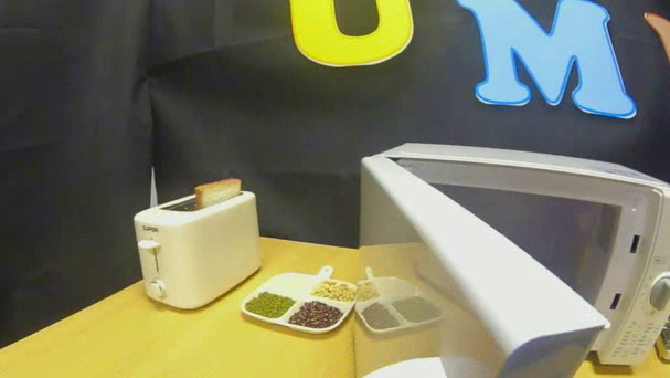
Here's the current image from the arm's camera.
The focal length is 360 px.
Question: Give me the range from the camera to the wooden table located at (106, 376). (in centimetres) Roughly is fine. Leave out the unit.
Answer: 30

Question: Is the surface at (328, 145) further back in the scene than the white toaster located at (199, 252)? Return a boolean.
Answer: true

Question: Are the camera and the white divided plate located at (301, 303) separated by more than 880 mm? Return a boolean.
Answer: false

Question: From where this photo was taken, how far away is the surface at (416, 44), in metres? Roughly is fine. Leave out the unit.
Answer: 0.69

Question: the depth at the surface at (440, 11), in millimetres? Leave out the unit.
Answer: 656

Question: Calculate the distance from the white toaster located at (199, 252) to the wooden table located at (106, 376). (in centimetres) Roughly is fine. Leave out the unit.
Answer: 24

